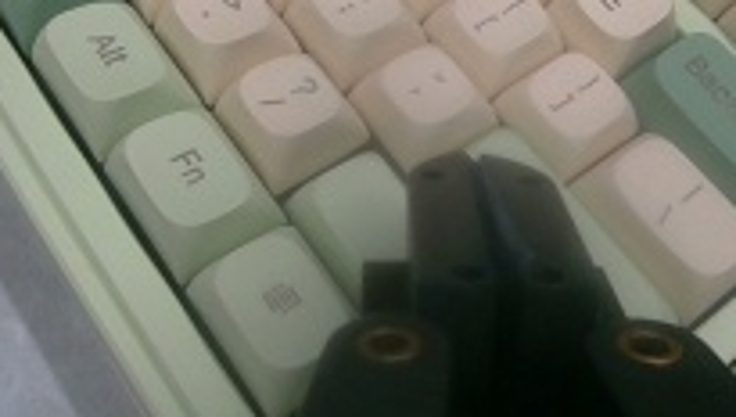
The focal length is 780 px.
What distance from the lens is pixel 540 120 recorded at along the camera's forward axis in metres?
0.121

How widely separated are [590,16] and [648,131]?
0.84 inches

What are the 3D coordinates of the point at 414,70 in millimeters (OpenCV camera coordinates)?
(7, -21, 121)

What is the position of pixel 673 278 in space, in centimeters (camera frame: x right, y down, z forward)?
(4.4, 1.0, 11.1)

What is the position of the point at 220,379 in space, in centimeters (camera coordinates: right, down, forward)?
(-1.9, 2.3, 10.5)

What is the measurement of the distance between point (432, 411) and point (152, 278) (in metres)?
0.059

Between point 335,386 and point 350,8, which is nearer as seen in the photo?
point 335,386

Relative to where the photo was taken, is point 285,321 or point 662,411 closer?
point 662,411

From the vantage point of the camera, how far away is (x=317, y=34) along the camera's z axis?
12.5cm

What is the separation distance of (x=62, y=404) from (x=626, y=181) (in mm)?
92

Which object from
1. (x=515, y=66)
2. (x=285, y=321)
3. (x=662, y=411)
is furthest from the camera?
(x=515, y=66)

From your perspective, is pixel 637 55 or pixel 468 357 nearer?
pixel 468 357

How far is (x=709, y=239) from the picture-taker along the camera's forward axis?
11.2 centimetres

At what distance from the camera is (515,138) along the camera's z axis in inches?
4.67

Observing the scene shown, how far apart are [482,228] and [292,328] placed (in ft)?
0.102

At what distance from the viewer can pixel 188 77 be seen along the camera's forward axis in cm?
12.3

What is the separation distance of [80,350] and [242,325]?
0.039 metres

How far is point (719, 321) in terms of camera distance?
0.371 ft

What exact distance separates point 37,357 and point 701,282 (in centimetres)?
10.1

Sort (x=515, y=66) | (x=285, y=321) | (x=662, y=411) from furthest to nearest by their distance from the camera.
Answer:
(x=515, y=66), (x=285, y=321), (x=662, y=411)

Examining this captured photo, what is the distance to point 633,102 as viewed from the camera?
0.408 feet

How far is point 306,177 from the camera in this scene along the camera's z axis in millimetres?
114

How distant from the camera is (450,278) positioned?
0.252ft
